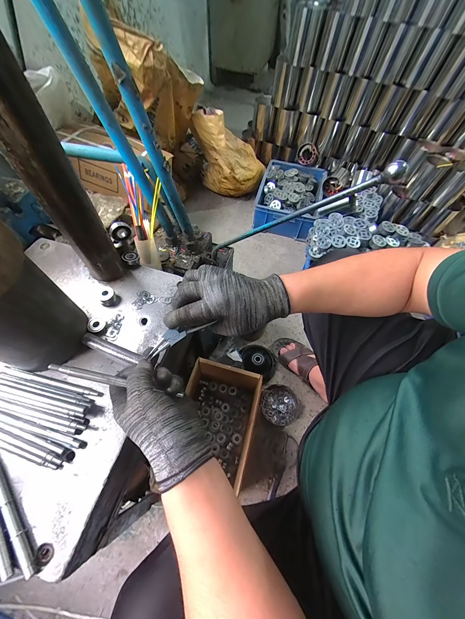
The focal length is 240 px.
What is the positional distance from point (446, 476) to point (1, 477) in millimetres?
520

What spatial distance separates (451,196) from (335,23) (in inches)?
32.89

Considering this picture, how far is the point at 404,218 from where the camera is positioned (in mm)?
1099

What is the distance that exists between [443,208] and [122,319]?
51.75 inches

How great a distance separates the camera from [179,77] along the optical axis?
2.766 ft

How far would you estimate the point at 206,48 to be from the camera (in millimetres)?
1907

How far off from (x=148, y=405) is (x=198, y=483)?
0.317 ft

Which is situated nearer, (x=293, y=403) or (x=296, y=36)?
(x=293, y=403)

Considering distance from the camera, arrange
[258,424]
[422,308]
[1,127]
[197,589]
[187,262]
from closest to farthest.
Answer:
[197,589], [1,127], [422,308], [187,262], [258,424]

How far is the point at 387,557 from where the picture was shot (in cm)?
20.9

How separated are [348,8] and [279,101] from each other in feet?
1.29

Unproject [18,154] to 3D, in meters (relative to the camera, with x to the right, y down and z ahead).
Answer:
(-0.246, -0.178, 0.277)

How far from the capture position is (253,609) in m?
0.21

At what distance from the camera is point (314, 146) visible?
1.24 m

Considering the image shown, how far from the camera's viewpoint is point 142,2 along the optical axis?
3.870 feet

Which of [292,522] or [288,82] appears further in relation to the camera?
[288,82]

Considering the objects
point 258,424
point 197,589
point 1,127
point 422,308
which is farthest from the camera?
point 258,424

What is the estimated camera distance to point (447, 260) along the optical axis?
0.32m

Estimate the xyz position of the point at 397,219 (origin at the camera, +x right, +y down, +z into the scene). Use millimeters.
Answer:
(769, -417, 1120)

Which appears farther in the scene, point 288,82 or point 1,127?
point 288,82

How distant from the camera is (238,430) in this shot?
2.412 feet

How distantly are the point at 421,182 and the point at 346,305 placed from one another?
1.02m

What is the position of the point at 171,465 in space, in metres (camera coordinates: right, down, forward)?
(-0.063, 0.162, 0.249)
